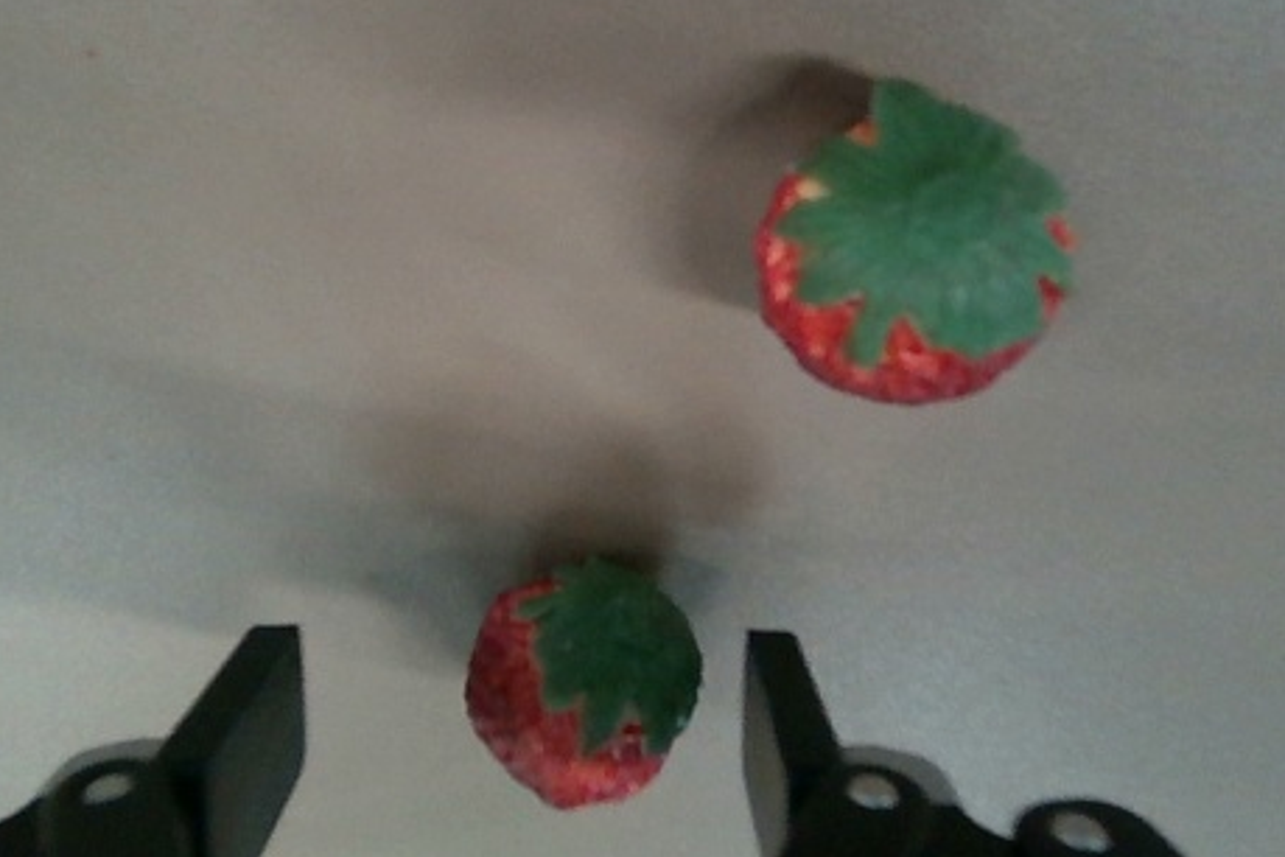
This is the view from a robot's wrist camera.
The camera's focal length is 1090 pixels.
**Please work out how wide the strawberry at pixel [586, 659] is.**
30 millimeters.

